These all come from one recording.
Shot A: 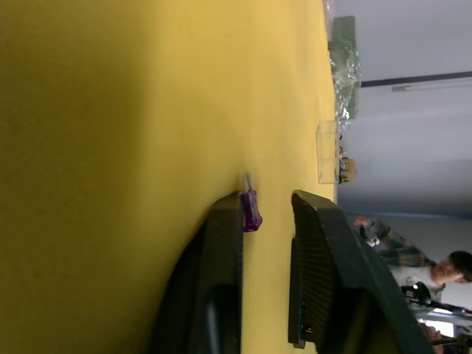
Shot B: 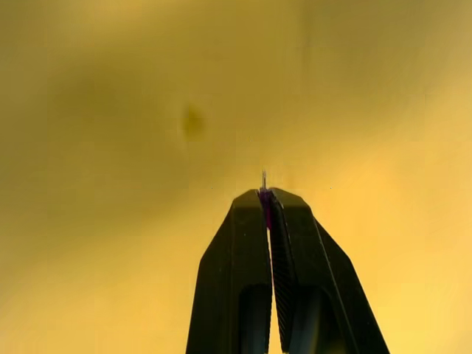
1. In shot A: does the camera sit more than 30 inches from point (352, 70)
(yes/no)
no
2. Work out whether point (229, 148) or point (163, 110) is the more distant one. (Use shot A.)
point (229, 148)
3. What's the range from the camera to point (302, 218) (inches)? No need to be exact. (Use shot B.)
3
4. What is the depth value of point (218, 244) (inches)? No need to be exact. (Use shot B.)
3
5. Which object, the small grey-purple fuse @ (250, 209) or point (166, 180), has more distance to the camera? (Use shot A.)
small grey-purple fuse @ (250, 209)
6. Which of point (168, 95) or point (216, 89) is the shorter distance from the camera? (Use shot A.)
point (168, 95)
